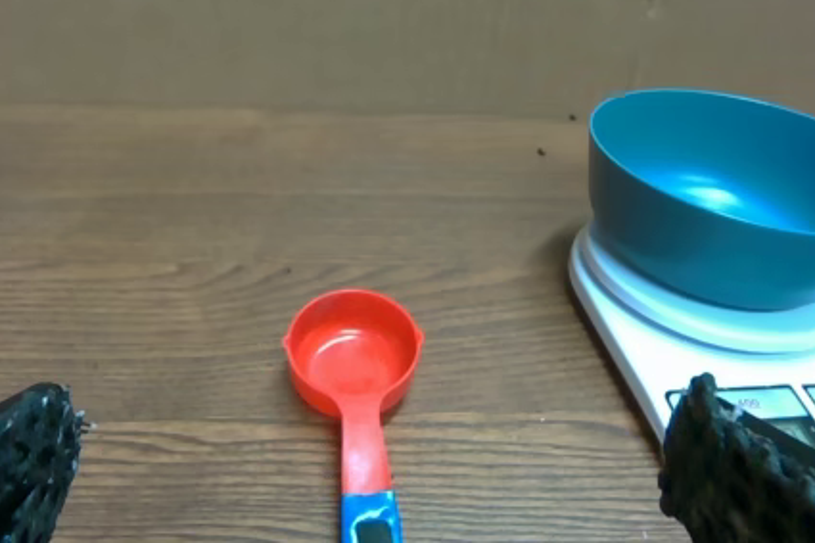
**Question:** If the bowl at (756, 204) were pushed a little toward the right edge of the frame, would it get farther from the centre?
**Answer:** Yes.

**Question:** Say the scale at (804, 367) is blown leftward. Does it drift toward the middle or the edge of the image?
**Answer:** The middle.

